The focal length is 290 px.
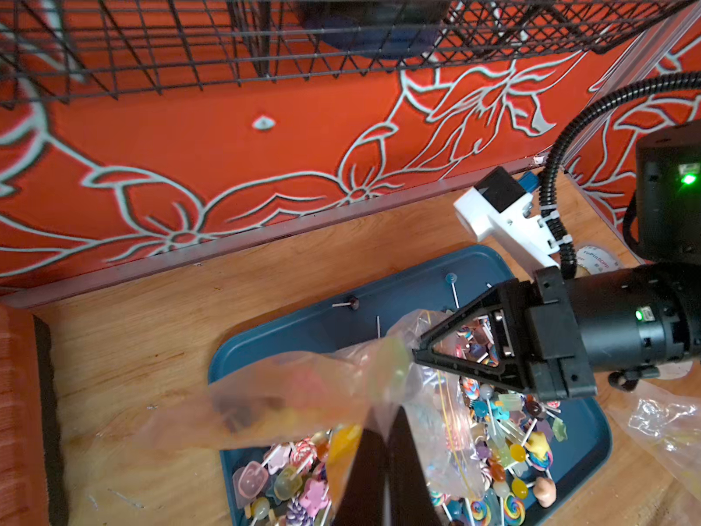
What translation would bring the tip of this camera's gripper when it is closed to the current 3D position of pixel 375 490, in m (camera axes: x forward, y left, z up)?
(-0.030, 0.005, 0.001)

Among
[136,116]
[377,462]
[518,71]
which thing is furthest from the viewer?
[518,71]

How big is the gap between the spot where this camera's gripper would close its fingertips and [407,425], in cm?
1.5

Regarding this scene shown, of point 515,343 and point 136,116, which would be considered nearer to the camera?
point 515,343

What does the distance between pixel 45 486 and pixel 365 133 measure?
0.40 m

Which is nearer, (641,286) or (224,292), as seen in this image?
(641,286)

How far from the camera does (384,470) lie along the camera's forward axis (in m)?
0.07

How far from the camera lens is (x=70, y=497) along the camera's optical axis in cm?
27.0

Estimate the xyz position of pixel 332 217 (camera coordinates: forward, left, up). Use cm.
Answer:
(43.9, 2.4, 6.4)

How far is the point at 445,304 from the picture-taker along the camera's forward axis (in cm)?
36.9

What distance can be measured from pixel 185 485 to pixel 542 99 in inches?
25.02

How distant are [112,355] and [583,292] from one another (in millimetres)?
414

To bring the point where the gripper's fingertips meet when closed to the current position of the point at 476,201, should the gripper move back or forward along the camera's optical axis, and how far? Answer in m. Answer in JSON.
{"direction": "forward", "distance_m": 0.129}

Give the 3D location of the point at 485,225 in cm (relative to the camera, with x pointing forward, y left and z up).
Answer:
(22.2, -10.8, 2.8)

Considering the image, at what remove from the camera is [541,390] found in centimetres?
16.0

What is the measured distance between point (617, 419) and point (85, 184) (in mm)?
602

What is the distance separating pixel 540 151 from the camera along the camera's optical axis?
0.56 meters

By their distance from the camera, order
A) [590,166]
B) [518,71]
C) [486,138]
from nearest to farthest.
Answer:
[518,71] → [486,138] → [590,166]

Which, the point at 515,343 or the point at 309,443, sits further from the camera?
the point at 309,443

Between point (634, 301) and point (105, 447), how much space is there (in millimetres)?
424

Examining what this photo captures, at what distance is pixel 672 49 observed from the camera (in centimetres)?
38.7

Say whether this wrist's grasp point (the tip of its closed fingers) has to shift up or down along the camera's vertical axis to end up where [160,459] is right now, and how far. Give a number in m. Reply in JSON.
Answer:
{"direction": "down", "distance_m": 0.114}

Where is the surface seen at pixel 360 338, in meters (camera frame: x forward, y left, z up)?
(0.343, -0.014, -0.081)

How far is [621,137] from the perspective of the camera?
0.47 meters

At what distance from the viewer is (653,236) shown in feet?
0.50

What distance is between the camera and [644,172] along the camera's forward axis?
0.15 metres

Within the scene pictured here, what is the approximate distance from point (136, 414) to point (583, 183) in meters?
0.78
